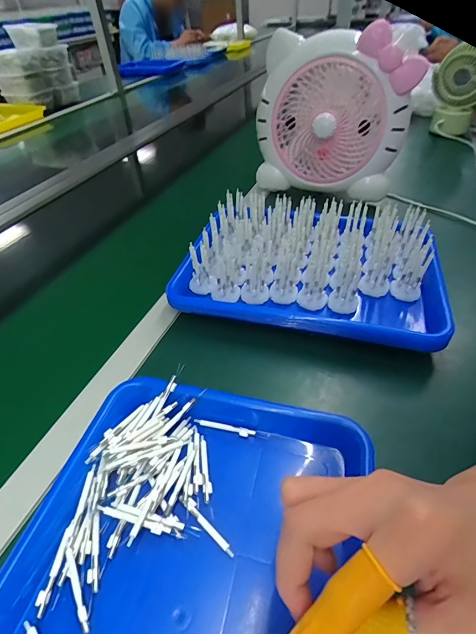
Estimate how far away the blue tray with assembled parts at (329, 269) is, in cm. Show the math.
Edges: (169, 280), (455, 328)
Real span ~ 38.0 cm
Span in the image = sqrt((455 - 169)**2 + (328 - 280)**2) = 290 px
Focal length ~ 360 px
Distance = focal length * real span / span in the image = 360 * 38.0 / 290 = 47.2 cm
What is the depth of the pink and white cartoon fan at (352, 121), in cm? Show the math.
Edges: (376, 19), (375, 201)
Real span ~ 30.4 cm
Span in the image = sqrt((376 - 375)**2 + (201 - 19)**2) = 182 px
Distance = focal length * real span / span in the image = 360 * 30.4 / 182 = 60.1 cm
